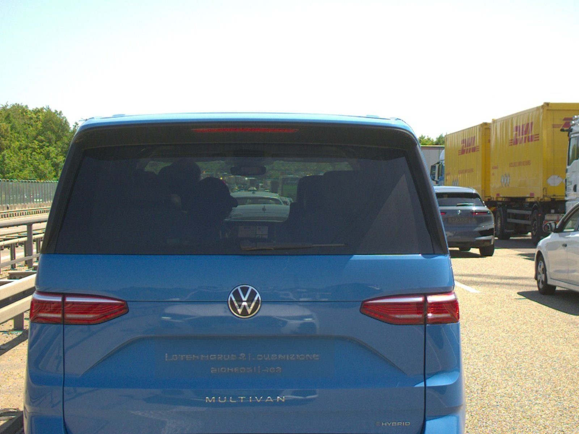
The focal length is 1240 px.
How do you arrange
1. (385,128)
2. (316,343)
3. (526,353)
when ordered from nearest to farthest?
(316,343), (385,128), (526,353)

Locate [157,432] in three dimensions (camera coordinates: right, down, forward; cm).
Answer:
(-51, 83, 482)

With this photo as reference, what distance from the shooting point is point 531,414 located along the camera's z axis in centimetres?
871

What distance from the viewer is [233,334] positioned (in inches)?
189

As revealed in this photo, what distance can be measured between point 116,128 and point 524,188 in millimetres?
34544

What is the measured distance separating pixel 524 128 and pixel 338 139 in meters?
34.6

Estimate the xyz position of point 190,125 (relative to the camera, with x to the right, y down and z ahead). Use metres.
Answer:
(-0.40, -0.37, 5.00)

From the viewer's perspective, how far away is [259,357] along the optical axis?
15.9 ft

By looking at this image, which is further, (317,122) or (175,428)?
(317,122)

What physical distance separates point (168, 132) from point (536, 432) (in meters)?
4.18

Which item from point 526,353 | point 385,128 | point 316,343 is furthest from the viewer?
point 526,353

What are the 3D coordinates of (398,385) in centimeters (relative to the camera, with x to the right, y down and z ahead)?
(43, 66, 487)

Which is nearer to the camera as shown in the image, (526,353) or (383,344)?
(383,344)

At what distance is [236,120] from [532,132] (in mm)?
32925

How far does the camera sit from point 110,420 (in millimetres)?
4832

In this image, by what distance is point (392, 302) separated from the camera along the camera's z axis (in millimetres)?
4786

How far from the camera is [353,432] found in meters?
4.81

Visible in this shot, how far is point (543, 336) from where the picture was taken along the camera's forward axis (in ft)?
43.6

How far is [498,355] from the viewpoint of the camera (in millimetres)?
11685

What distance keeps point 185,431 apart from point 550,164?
3143 cm

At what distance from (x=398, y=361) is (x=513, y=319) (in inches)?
410

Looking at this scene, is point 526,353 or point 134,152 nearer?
point 134,152

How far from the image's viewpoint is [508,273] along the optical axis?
23.3 metres
